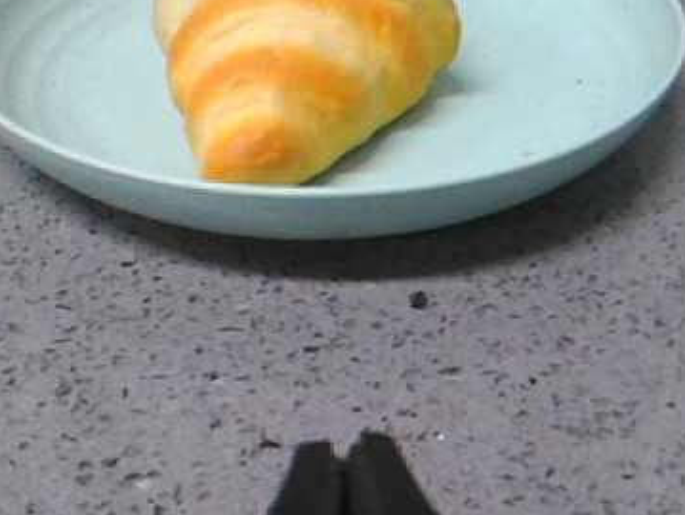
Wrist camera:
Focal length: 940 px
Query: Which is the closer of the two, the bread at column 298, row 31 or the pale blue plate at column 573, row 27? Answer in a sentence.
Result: The closer one is the bread.
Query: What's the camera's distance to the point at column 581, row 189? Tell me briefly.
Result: About 239 millimetres from the camera.
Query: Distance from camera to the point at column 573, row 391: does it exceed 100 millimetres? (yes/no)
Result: Yes
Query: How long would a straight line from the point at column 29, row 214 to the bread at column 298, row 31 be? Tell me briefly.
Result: Approximately 78 millimetres.
